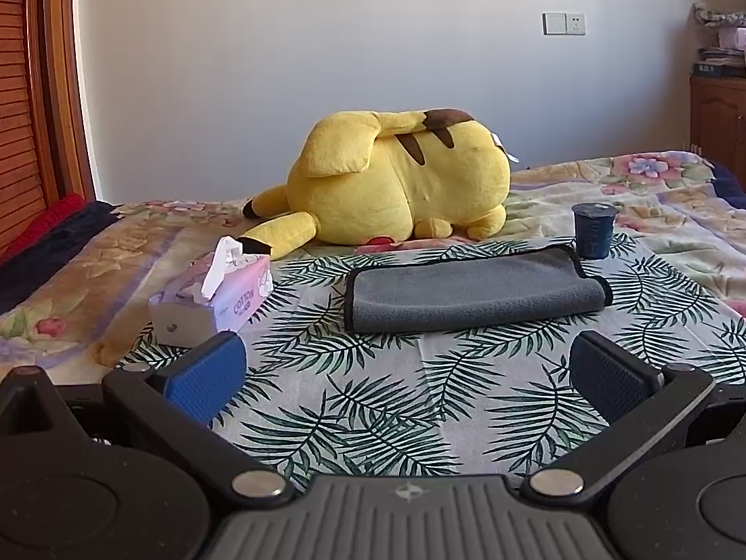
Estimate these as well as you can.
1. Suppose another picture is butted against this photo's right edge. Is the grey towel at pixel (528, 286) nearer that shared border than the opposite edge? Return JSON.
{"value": "yes"}
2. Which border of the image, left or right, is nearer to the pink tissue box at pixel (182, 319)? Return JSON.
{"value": "left"}
